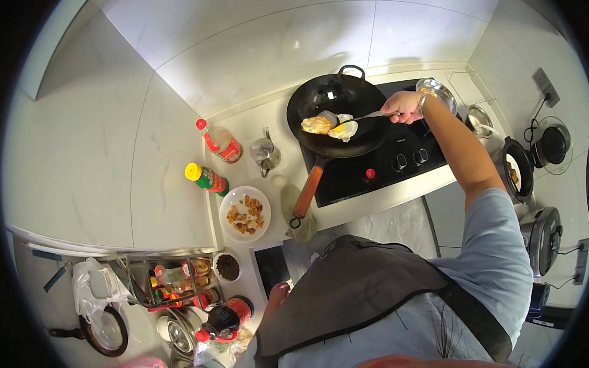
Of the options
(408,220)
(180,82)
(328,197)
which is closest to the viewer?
(180,82)

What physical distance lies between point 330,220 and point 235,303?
0.446 m

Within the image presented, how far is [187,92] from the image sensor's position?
2.208 ft

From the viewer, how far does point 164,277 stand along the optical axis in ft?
1.923

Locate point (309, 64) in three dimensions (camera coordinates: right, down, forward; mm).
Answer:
(55, -485, 687)

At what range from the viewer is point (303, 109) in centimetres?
66.3

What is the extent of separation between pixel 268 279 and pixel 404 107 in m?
1.399

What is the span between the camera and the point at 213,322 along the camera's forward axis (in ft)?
1.413

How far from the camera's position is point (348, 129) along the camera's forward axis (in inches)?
26.10

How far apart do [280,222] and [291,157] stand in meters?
0.251

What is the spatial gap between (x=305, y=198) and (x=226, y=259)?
1.367 feet

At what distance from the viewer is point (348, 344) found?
0.568 ft

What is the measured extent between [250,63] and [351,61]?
0.422m

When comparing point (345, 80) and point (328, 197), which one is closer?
point (345, 80)

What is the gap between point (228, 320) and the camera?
1.534ft

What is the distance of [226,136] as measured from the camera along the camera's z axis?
0.673 m

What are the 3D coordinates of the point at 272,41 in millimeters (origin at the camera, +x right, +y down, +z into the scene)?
(-83, -498, 554)

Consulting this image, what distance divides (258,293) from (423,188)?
2.506 feet

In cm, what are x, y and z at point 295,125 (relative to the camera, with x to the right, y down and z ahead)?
(0.3, -19.1, 62.5)

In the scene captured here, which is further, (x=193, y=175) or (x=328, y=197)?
(x=328, y=197)

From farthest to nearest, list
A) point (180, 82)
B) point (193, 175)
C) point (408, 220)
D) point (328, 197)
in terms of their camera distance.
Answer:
point (408, 220) > point (328, 197) > point (180, 82) > point (193, 175)

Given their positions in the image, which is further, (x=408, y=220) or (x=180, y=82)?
(x=408, y=220)

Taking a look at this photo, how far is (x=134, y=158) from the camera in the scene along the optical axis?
385mm
